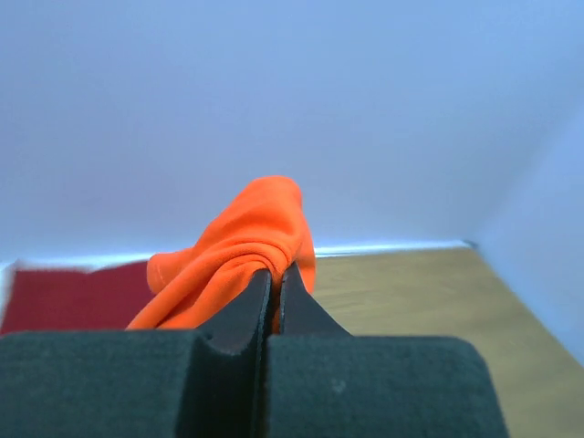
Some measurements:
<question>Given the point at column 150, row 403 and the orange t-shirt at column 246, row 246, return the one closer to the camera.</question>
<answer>the point at column 150, row 403</answer>
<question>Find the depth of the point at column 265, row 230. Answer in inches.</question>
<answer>5.6 inches</answer>
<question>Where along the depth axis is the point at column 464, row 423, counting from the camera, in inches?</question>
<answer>1.1 inches</answer>
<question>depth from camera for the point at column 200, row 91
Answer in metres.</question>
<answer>0.526 metres</answer>
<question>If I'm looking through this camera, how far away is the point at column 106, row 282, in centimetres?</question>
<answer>57.4 centimetres</answer>
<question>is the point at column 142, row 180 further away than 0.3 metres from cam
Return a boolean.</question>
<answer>true</answer>
